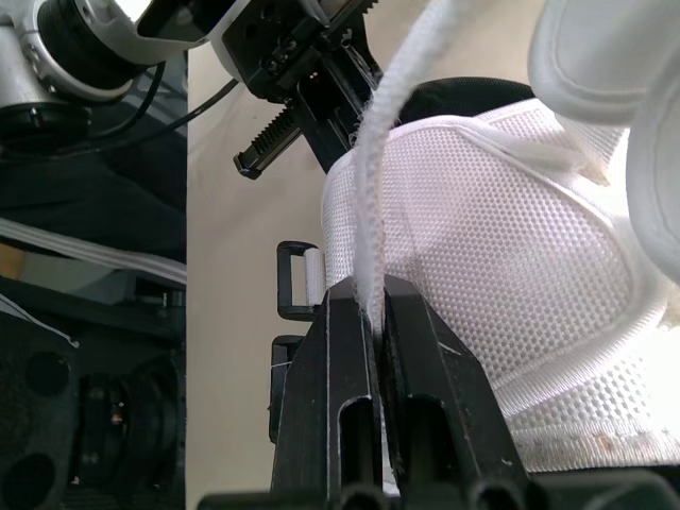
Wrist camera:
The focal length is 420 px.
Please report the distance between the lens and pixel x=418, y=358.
The camera is 6.6 cm from pixel x=418, y=358.

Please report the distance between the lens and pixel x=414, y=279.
The camera is 10.7 cm from pixel x=414, y=279.

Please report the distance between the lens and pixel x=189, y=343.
The camera is 25.5 cm from pixel x=189, y=343.

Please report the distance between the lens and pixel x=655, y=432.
The camera is 7.4 cm from pixel x=655, y=432.

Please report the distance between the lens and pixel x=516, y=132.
The camera is 11.2 cm from pixel x=516, y=132.

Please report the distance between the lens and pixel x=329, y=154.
The camera is 15.6 cm from pixel x=329, y=154.

